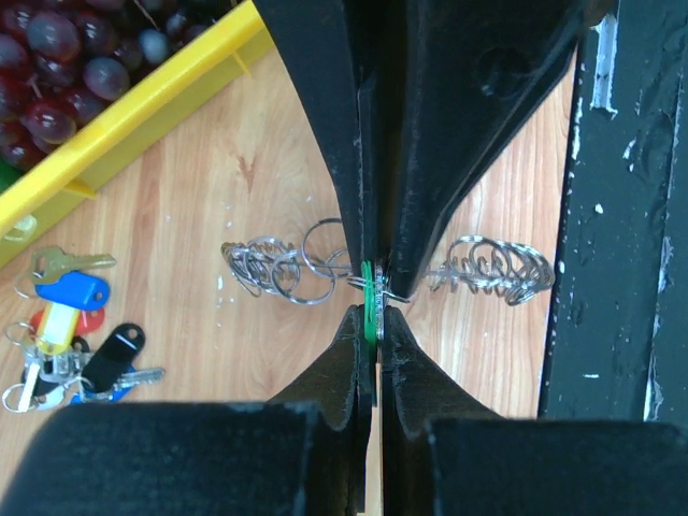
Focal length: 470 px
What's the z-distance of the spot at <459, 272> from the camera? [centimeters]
29.1cm

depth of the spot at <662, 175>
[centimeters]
27.8cm

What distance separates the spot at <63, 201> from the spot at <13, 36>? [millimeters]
98mm

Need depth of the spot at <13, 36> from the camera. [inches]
9.0in

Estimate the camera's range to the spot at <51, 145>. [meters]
0.262m

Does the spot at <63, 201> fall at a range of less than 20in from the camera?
yes

